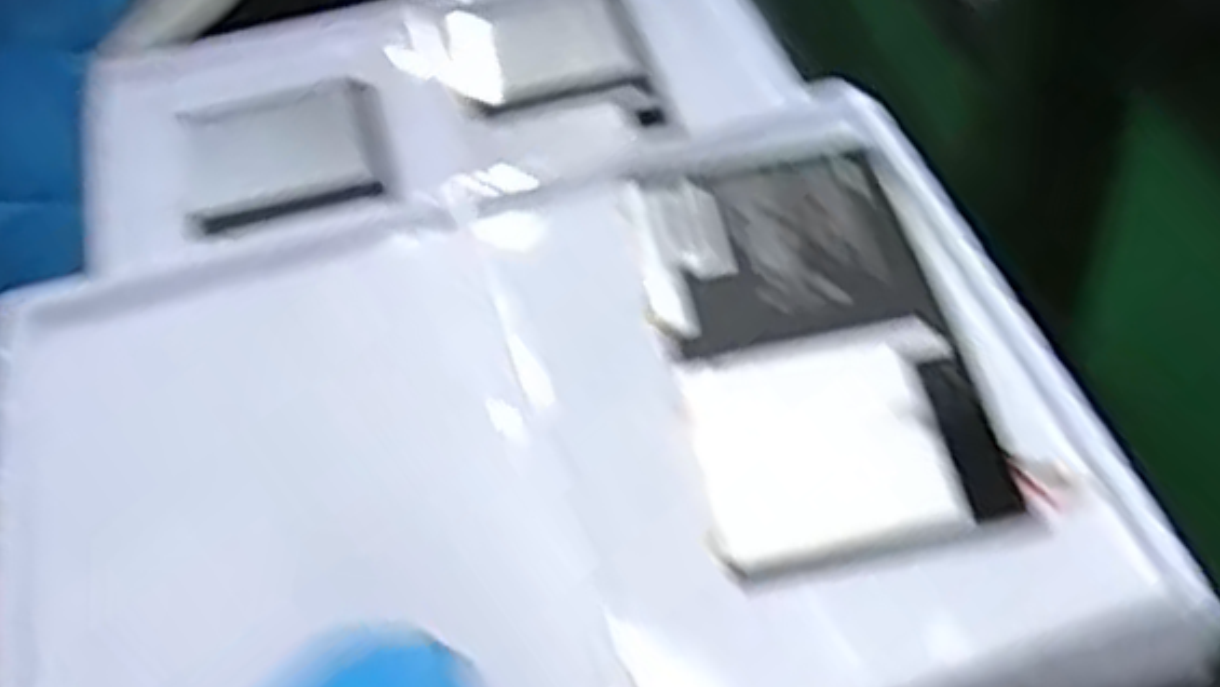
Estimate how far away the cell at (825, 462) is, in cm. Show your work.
Opposite edges: (684, 410), (950, 353)
Physical size: about 8.3 cm
Size in the image = sqrt((950 - 684)^2 + (410 - 353)^2) = 272 px
Focal length: about 1470 px
Depth = focal length * physical size / size in the image = 1470 * 8.3 / 272 = 44.9 cm
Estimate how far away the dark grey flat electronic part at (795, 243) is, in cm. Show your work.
Opposite edges: (653, 322), (949, 324)
Physical size: about 10.3 cm
Size in the image = sqrt((949 - 653)^2 + (324 - 322)^2) = 296 px
Depth = focal length * physical size / size in the image = 1470 * 10.3 / 296 = 51.2 cm
